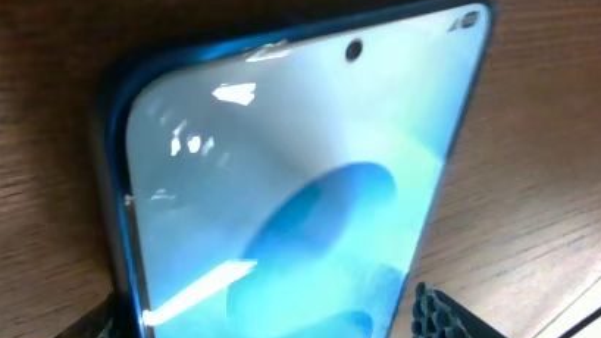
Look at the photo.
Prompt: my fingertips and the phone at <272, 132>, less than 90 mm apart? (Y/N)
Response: Y

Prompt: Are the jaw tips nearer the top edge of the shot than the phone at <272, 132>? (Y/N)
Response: N

